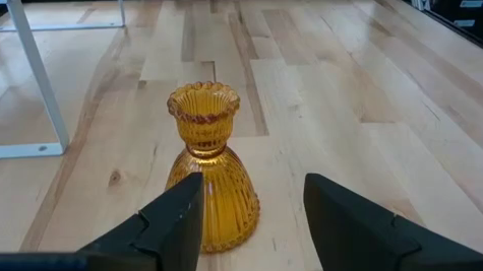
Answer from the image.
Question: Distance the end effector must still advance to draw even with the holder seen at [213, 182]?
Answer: Roughly 69 mm

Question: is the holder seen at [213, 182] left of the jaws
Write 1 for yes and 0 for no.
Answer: 1

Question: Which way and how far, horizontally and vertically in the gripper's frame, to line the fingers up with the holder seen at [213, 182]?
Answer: 18 mm to the left, 37 mm down

